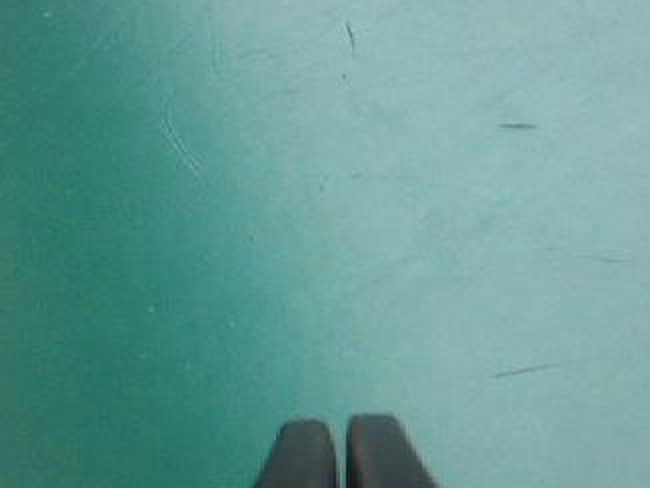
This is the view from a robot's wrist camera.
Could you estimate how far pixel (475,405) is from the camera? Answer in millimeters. Around 227 millimeters.
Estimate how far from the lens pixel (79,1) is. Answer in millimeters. Around 266 millimeters.
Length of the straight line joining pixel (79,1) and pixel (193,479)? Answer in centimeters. Around 13.1 centimeters.
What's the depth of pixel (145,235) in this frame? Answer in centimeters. Around 24.4 centimeters.
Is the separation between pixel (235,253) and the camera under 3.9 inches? Nope.
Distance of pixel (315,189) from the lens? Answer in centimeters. Around 24.6 centimeters.
